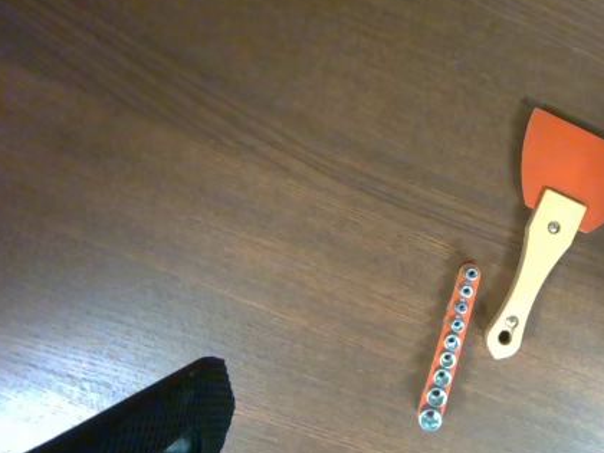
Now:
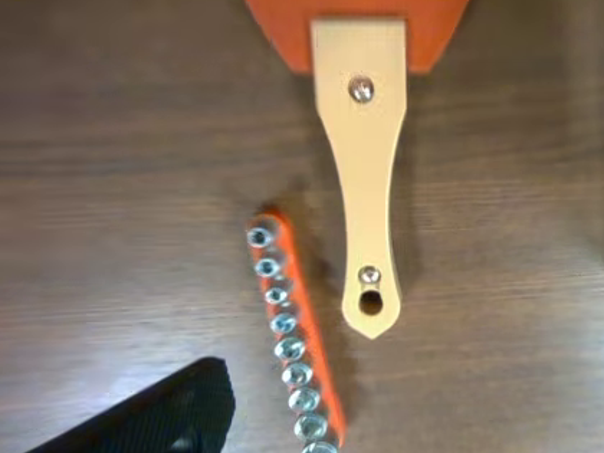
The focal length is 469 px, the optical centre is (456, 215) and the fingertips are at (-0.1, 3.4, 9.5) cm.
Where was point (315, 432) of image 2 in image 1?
[437, 401]
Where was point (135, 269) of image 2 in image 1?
[383, 262]
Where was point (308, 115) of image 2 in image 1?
[515, 227]
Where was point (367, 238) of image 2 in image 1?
[521, 301]
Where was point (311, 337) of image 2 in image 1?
[462, 343]
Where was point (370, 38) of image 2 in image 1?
[569, 207]
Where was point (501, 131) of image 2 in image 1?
out of view
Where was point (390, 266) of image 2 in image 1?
[524, 322]
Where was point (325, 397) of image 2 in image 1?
[449, 384]
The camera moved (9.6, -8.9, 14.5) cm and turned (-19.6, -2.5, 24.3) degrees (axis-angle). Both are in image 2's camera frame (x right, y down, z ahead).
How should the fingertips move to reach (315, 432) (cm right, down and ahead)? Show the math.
Same point in image 1: (437, 401)
Lens distortion: small
Corrected for the turn = (437, 401) rotated by (19.6, 2.5, -24.3) degrees = (498, 224)
Shift in y = 224 - 432 = -208 px
Pixels from centre = 224 - 215 = 9 px
Depth = (focal length * move down - pixels from centre * move ahead) / shift = (469 * (-8.9) - 9 * 14.5) / (-208) = (-4174.1 - 130.5) / (-208) = -4304.6 / (-208) = 20.7 cm
Right of the camera = (x - centre x) * depth / focal length = (315 - 456) * 20.7 / 469 = -6.2 cm
Down from the camera = (y - centre y) * depth / focal length = (432 - 215) * 20.7 / 469 = 9.6 cm
From the fingertips = (right, down, depth) - fingertips = (-6.2, 9.6, 20.7) - (-0.1, 3.4, 9.5) = (-6.1, 6.2, 11.2) cm
Between the fingers? no
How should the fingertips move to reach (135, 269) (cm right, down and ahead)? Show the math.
Same point in image 1: (383, 262)
Lens distortion: small
Corrected for the turn = (383, 262) rotated by (19.6, 2.5, -24.3) degrees = (395, 127)
Shift in x = 395 - 135 = 260 px
Pixels from centre = 395 - 456 = -61 px
Depth = (focal length * move right - pixels from centre * move ahead) / shift = (469 * 9.6 - (-61) * 14.5) / 260 = (4502.4 - (-884.5)) / 260 = 5386.9 / 260 = 20.7 cm
Right of the camera = (x - centre x) * depth / focal length = (135 - 456) * 20.7 / 469 = -14.2 cm
Down from the camera = (y - centre y) * depth / focal length = (269 - 215) * 20.7 / 469 = 2.4 cm
From the fingertips = (right, down, depth) - fingertips = (-14.2, 2.4, 20.7) - (-0.1, 3.4, 9.5) = (-14.1, -1.0, 11.2) cm
Between the fingers? no
